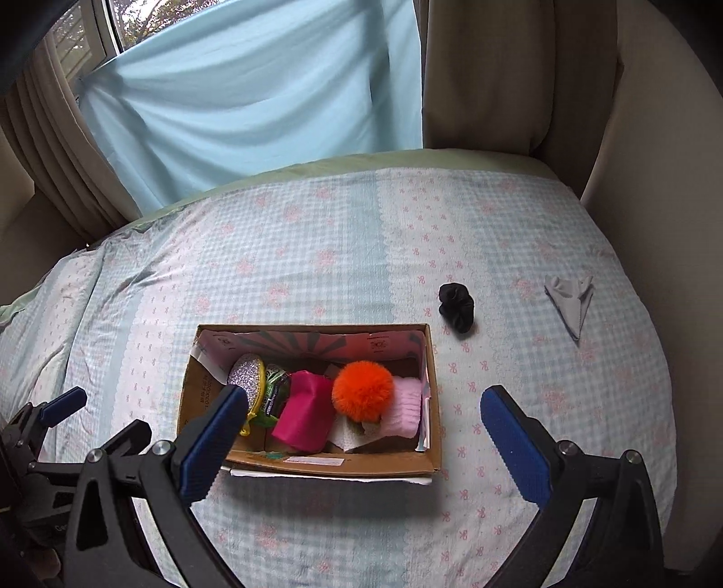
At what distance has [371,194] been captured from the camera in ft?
1.921

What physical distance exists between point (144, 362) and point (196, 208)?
0.465 meters

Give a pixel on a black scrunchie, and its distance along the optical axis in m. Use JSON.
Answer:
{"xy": [457, 308], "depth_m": 0.398}

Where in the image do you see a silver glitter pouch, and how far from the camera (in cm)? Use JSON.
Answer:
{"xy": [246, 373], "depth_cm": 35.4}

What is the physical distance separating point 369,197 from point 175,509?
2.024ft

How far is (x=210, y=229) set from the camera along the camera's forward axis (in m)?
0.620

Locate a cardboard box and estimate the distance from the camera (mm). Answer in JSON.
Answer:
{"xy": [429, 434], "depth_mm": 268}

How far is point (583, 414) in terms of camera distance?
30.4cm

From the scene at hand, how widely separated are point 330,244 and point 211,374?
12.75 inches

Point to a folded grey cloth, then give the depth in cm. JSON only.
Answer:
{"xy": [570, 299], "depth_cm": 39.6}

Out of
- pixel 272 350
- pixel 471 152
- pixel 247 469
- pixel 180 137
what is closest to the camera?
pixel 247 469

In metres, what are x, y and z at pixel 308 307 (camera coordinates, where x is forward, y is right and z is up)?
(0.464, -0.091, 0.004)

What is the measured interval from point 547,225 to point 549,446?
0.593 m

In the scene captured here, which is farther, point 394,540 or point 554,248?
point 554,248

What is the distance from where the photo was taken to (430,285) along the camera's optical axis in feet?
1.496

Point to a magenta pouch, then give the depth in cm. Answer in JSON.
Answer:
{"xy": [305, 419], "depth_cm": 31.3}

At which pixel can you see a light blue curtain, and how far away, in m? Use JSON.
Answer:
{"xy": [253, 91], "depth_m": 0.647}

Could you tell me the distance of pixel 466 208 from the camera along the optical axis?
21.07 inches

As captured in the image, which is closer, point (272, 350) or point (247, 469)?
point (247, 469)

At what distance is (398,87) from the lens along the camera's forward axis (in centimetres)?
67.9

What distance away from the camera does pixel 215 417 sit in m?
0.088

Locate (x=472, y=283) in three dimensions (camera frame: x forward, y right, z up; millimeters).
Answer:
(447, 188, 45)

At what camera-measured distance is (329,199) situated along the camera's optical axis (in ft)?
1.951
